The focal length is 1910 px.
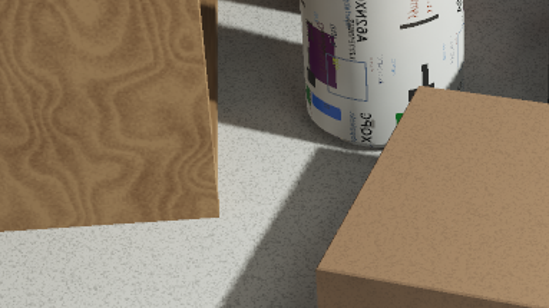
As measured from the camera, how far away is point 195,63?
86.9cm

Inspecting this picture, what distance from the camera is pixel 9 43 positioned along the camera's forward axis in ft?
2.822

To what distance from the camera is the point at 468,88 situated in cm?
99.9

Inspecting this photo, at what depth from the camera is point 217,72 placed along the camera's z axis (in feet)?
3.346

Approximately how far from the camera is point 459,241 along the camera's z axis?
2.657 ft

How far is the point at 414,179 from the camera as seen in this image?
2.787ft

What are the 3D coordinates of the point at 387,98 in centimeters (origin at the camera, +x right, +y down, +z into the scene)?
(5.5, -2.7, 93.4)

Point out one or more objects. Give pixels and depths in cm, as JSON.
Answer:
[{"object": "jar", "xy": [379, 3], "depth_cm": 90.5}]

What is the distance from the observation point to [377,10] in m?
0.907

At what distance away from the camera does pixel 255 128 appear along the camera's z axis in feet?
3.217
